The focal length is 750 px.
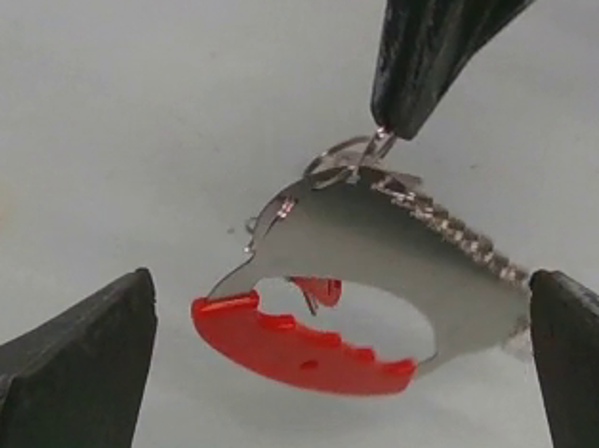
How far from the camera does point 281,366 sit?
0.26m

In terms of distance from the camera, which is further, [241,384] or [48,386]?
[241,384]

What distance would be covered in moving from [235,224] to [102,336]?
31.1 cm

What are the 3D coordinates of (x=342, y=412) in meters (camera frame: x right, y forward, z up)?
(0.022, 0.370, -0.093)

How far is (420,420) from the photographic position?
36.3cm

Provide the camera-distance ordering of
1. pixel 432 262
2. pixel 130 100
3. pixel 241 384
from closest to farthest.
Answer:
1. pixel 432 262
2. pixel 241 384
3. pixel 130 100

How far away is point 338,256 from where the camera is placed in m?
0.22

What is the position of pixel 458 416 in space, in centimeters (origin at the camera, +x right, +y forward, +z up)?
(7.8, 36.2, -9.4)

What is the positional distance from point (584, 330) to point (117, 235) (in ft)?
1.16

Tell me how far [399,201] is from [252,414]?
0.21 m

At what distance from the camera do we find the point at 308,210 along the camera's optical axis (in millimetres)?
207

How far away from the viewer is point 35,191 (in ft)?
1.50

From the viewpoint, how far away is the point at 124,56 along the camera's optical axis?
50.4 cm

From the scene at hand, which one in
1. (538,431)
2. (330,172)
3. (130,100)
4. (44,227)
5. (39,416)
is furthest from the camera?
(130,100)

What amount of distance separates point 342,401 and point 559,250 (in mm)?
143

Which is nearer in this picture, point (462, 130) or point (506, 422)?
point (506, 422)

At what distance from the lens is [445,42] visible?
17.1 centimetres

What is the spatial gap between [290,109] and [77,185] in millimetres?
137

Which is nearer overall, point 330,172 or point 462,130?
point 330,172

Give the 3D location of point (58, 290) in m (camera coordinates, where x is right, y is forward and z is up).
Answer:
(-0.133, 0.424, -0.037)

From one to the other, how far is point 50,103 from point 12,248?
10.5 cm

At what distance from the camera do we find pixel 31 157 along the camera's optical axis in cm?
47.2

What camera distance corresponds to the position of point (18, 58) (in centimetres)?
51.5
